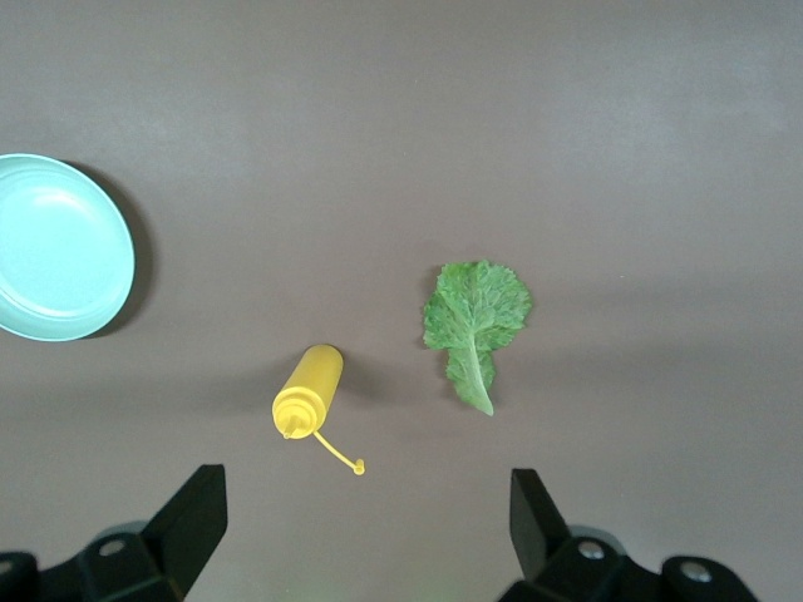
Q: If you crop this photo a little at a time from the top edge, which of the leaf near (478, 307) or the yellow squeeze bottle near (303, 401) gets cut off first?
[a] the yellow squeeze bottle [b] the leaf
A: [b]
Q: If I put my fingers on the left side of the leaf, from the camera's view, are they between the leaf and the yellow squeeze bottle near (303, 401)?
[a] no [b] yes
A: [b]
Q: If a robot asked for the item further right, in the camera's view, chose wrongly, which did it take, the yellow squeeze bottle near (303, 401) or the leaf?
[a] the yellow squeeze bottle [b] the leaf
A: [a]
